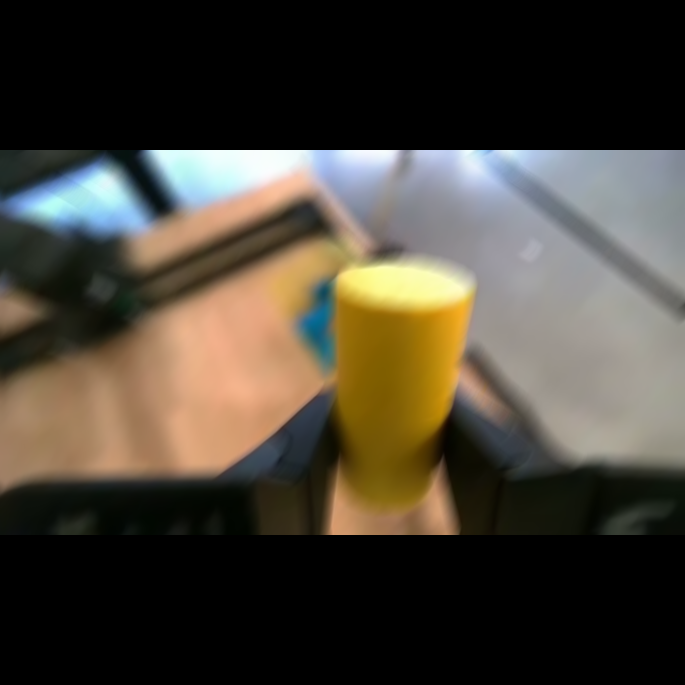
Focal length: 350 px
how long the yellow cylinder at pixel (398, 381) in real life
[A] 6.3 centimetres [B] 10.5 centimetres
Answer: [A]
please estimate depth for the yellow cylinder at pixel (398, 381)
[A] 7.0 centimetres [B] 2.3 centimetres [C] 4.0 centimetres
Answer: [A]
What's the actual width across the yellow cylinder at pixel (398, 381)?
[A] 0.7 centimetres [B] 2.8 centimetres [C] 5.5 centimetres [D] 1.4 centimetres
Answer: [B]
